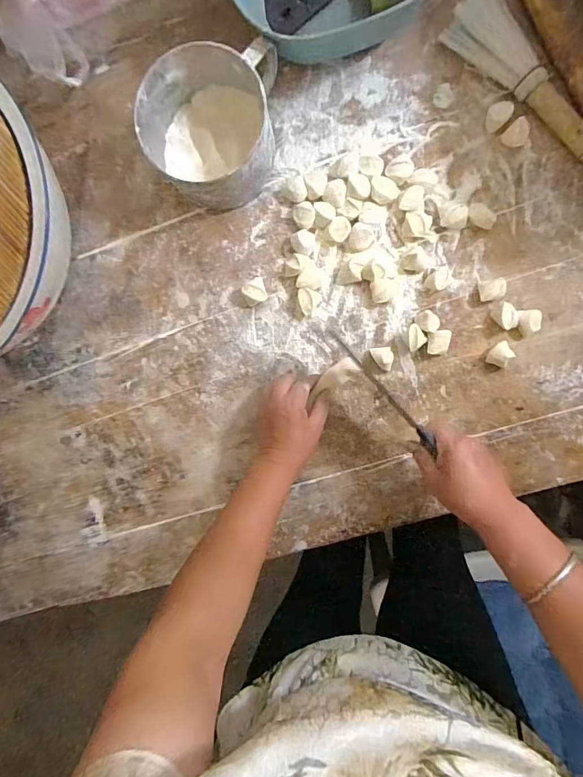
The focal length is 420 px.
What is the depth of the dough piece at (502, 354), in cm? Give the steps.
Edge pixels: (485, 363), (509, 345)
Actual size: about 3.7 cm
Size in the image = sqrt((509 - 485)^2 + (363 - 345)^2) = 30 px
Depth = focal length * actual size / size in the image = 420 * 3.7 / 30 = 51.8 cm
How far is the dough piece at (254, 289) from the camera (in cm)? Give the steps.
Edge pixels: (249, 280), (260, 304)
Actual size: about 3.4 cm
Size in the image = sqrt((260 - 249)^2 + (304 - 280)^2) = 26 px
Depth = focal length * actual size / size in the image = 420 * 3.4 / 26 = 54.9 cm
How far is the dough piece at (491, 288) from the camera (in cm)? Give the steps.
Edge pixels: (477, 293), (507, 287)
Actual size: about 3.7 cm
Size in the image = sqrt((507 - 477)^2 + (293 - 287)^2) = 31 px
Depth = focal length * actual size / size in the image = 420 * 3.7 / 31 = 50.1 cm
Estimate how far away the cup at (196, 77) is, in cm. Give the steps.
Edge pixels: (205, 41), (206, 208)
Actual size: about 19.7 cm
Size in the image = sqrt((206 - 205)^2 + (208 - 41)^2) = 167 px
Depth = focal length * actual size / size in the image = 420 * 19.7 / 167 = 49.5 cm
